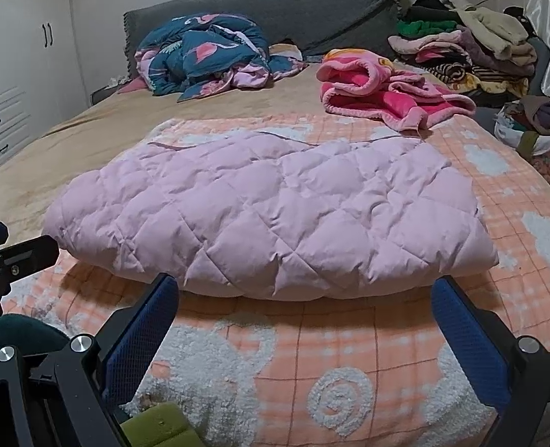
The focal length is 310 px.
> The basket @ x=547, y=142 and pixel x=235, y=338: which one is nearer to the camera?
pixel x=235, y=338
> In this picture, how far from the camera is pixel x=324, y=438?
25.3 centimeters
> At what distance from the camera does pixel x=491, y=154 appear?
57.2 centimeters
> How much is the distance from pixel x=537, y=87 to the basket @ x=547, y=142?
52.6 centimeters
> how far pixel x=491, y=154 from pixel x=324, y=438
65.7 centimeters
> At what distance from the camera does pixel x=122, y=79 appear?
239.2 centimeters
